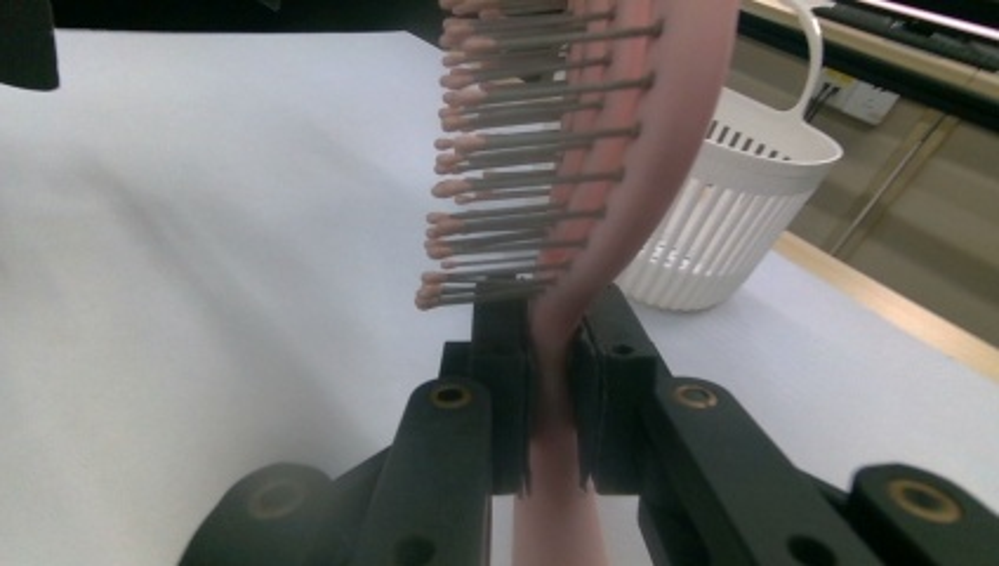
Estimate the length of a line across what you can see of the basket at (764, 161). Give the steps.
Physical size ~ 15.5 cm
Edge pixels: (660, 306), (821, 64)
Apparent size = sqrt((821 - 660)**2 + (306 - 64)**2) = 291 px
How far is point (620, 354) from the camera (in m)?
0.077
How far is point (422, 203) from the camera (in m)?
0.324
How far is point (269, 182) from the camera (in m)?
0.306
